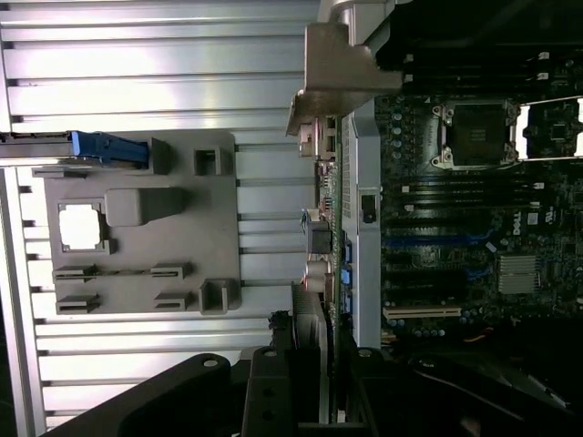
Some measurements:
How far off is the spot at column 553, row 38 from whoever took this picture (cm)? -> 36.7 centimetres
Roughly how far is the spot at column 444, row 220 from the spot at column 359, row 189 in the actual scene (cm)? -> 19.9 centimetres
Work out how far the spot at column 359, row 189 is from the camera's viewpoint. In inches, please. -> 9.8 inches
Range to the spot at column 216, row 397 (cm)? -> 9.5 centimetres
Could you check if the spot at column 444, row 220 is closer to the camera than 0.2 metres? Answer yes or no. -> No
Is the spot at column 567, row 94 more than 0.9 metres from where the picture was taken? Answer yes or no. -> No
